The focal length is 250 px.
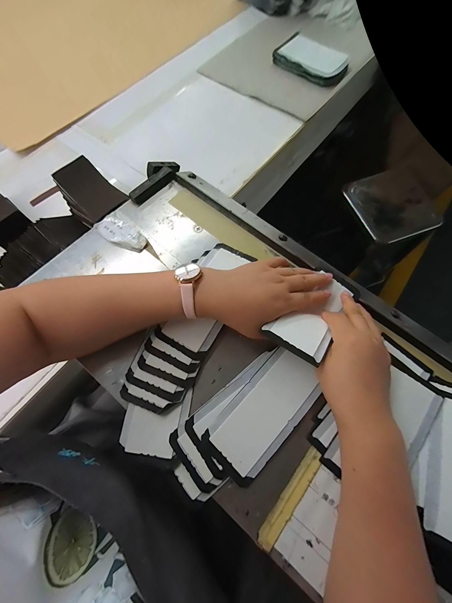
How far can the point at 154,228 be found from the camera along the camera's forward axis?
0.368m

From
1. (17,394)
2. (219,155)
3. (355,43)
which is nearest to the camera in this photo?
(17,394)

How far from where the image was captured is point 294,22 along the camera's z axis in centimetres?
82.7

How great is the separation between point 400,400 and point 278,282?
193 millimetres

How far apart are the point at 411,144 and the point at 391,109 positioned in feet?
0.536

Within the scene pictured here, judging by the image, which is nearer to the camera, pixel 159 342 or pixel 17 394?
pixel 159 342

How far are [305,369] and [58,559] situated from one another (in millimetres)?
265

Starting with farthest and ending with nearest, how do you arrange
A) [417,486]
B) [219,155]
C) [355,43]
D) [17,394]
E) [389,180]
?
[389,180] > [355,43] > [219,155] > [17,394] > [417,486]

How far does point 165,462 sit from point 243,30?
1.172 meters

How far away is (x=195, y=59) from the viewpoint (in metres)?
0.702

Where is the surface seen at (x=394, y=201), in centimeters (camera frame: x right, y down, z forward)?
(63.2, -37.4, 92.5)

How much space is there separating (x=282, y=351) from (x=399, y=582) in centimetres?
20.1

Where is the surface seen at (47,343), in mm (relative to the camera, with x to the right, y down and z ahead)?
(-191, 45, 264)

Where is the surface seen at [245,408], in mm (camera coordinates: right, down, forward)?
(22, 120, 277)

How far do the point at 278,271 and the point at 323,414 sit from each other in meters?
0.173

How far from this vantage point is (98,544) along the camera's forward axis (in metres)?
0.188

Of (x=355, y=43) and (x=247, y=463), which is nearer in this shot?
(x=247, y=463)

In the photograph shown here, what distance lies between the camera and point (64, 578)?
0.167 meters

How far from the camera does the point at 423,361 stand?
308 millimetres

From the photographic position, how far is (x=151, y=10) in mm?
913

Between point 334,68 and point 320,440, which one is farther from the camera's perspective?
point 334,68

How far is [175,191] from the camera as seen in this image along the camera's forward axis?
398mm

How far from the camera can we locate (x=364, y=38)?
0.772 m
